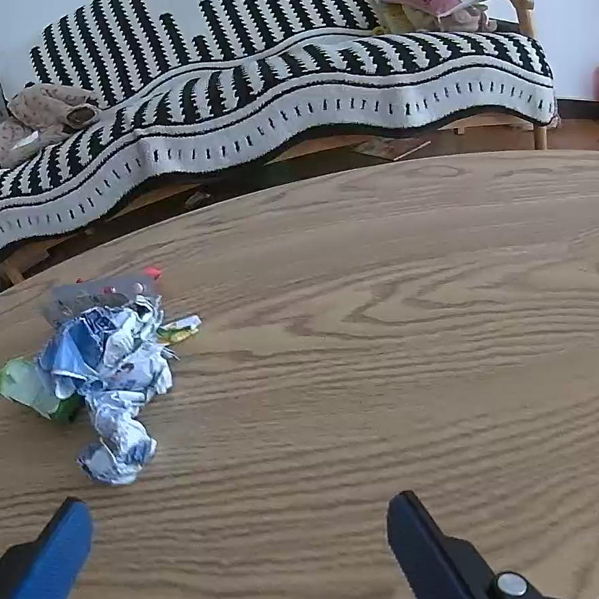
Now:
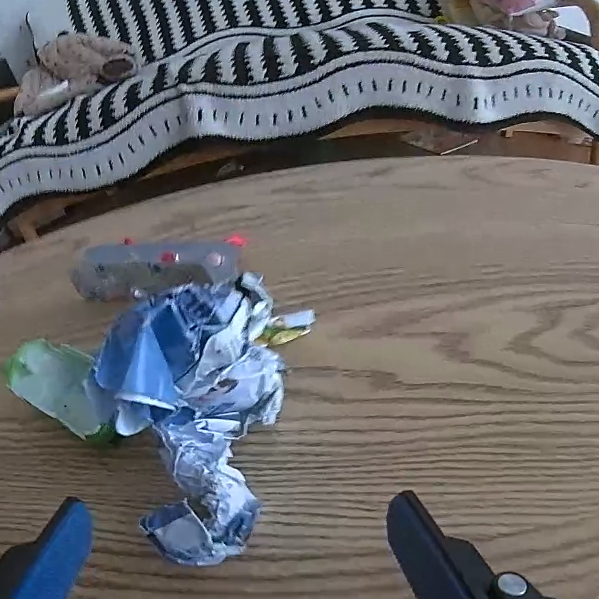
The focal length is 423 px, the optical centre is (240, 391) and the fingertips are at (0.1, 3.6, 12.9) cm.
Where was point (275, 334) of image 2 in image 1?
[172, 333]
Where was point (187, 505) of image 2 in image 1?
[102, 442]
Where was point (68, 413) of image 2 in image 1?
[40, 403]
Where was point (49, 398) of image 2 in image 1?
[29, 397]
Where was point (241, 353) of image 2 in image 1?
[135, 346]
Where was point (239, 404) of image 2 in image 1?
[140, 381]
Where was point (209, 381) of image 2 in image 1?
[115, 366]
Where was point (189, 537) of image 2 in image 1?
[104, 462]
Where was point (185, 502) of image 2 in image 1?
[101, 440]
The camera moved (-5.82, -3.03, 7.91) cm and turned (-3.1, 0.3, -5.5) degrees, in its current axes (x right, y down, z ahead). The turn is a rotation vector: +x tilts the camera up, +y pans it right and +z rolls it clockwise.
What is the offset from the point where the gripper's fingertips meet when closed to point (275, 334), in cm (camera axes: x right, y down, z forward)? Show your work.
In image 1: (172, 333)
Lens distortion: small
Without the rotation = (172, 333) rotated by (3.1, -0.3, 5.5) degrees = (176, 303)
Parallax in x = 176 − 275 = -99 px
Pixels from centre = 176 − 240 = -64 px
Depth = (focal length × move right − pixels from centre × move ahead) ÷ parallax = (423 × (-5.82) − (-64) × 7.91) ÷ (-99) = (-2461.86 − (-506.24)) ÷ (-99) = -1955.62 ÷ (-99) = 19.8 cm
Right of the camera = (x − centre x) × depth ÷ focal length = (275 − 240) × 19.8 ÷ 423 = 1.6 cm
Down from the camera = (y − centre y) × depth ÷ focal length = (334 − 391) × 19.8 ÷ 423 = -2.7 cm
From the fingertips = (right, down, depth) − fingertips = (1.6, -2.7, 19.8) − (0.1, 3.6, 12.9) = (1.5, -6.3, 6.9) cm
Between the fingers? no
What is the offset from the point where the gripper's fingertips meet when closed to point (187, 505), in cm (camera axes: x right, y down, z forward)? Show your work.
In image 1: (102, 442)
Lens distortion: small
Without the rotation = (102, 442) rotated by (3.1, -0.3, 5.5) degrees = (97, 406)
Parallax in y = 406 − 505 = -99 px
Pixels from centre = 406 − 391 = 15 px
Depth = (focal length × move down − pixels from centre × move ahead) ÷ parallax = (423 × (-3.03) − 15 × 7.91) ÷ (-99) = (-1281.69 − 118.65) ÷ (-99) = -1400.34 ÷ (-99) = 14.1 cm
Right of the camera = (x − centre x) × depth ÷ focal length = (187 − 240) × 14.1 ÷ 423 = -1.8 cm
Down from the camera = (y − centre y) × depth ÷ focal length = (505 − 391) × 14.1 ÷ 423 = 3.8 cm
From the fingertips = (right, down, depth) − fingertips = (-1.8, 3.8, 14.1) − (0.1, 3.6, 12.9) = (-1.9, 0.2, 1.2) cm
Between the fingers? maybe
